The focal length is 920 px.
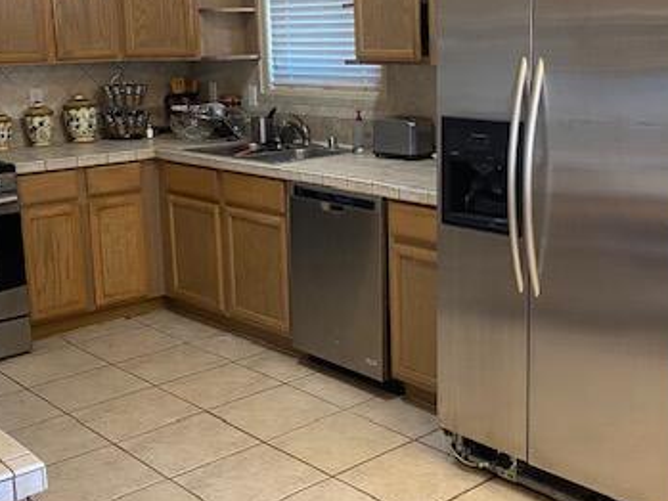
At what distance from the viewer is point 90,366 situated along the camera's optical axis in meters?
4.32

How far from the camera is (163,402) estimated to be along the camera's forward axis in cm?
386

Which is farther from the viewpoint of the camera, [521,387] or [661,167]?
[521,387]

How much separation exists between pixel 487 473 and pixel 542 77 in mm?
1373

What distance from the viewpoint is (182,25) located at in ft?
16.3

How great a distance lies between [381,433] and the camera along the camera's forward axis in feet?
11.4

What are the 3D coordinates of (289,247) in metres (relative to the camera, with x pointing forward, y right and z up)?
(4.11, -0.19, 0.02)

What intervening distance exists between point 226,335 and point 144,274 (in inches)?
24.2

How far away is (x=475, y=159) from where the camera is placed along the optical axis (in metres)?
2.88

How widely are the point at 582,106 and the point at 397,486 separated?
1.39 meters

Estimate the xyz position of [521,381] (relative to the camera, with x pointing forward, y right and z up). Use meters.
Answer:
(2.91, 0.59, -0.41)

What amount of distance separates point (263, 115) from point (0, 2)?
4.70 ft

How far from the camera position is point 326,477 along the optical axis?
3.17 meters

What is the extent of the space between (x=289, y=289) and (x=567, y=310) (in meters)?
1.71

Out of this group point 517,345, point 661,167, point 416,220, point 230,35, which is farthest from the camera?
point 230,35

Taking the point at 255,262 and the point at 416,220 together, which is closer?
the point at 416,220

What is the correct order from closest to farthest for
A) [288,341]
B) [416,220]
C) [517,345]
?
[517,345], [416,220], [288,341]

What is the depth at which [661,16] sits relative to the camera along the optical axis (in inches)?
91.0

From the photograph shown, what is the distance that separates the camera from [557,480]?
295cm

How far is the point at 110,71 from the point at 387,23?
2.09 meters

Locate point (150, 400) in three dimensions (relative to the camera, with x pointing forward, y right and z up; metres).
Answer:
(3.89, -0.75, -0.61)

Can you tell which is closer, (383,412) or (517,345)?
(517,345)

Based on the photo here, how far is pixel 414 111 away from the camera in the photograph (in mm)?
4259
